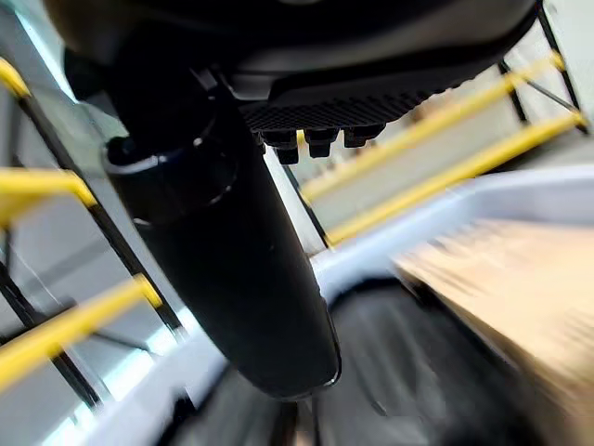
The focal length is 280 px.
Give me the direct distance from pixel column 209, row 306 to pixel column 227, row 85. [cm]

4.7

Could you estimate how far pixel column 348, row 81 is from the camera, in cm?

5.4

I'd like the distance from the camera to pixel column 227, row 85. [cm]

5.3

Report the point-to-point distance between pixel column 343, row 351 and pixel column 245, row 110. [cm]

27.1

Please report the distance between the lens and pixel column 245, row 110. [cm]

6.2

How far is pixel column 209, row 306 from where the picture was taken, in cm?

6.4

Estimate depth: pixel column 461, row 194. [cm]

40.0

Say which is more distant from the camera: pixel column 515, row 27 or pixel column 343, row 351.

pixel column 343, row 351

